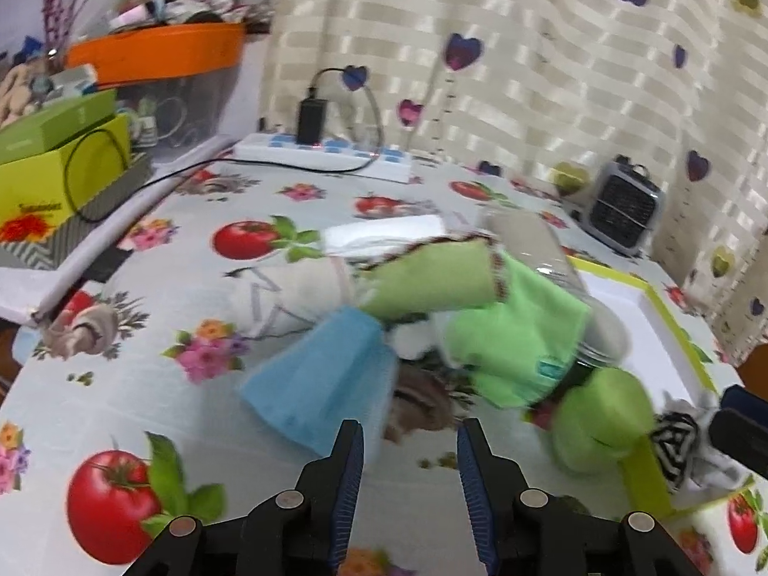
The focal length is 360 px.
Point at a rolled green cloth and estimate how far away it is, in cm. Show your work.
Pixel: (433, 278)
Edge pixels: (423, 244), (434, 311)
Size in pixels = √((434 − 423)² + (311 − 244)²) = 68 px
Real size ≈ 4.6 cm
Depth = focal length × real size / size in pixels = 360 × 4.6 / 68 = 24.4 cm
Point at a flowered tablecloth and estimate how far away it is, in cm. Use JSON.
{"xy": [133, 402], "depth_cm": 17.4}
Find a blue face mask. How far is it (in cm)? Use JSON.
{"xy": [324, 387], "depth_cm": 18.1}
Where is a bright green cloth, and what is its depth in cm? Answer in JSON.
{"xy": [517, 340], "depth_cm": 23.2}
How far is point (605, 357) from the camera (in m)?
0.214
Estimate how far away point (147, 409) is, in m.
0.174
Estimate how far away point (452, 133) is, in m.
0.543
